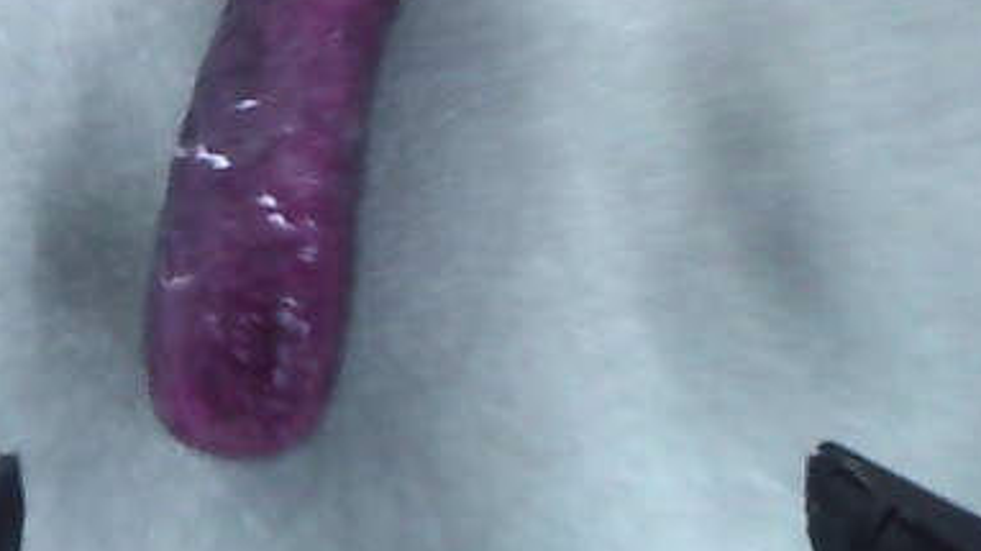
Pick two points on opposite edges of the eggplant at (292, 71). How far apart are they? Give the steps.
Physical size ≈ 3.4 cm
Endpoints: (206, 55), (372, 87)
Apparent size = √((372 - 206)² + (87 - 55)²) = 169 px
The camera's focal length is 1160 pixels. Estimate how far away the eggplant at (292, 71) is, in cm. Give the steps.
Distance = focal length × physical size / apparent size = 1160 × 3.4 / 169 = 23.3 cm
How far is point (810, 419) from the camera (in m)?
0.236
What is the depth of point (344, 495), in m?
0.236
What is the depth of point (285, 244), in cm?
21.5
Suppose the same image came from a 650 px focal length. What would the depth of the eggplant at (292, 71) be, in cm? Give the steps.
Distance = focal length × physical size / apparent size = 650 × 3.4 / 169 = 13.1 cm
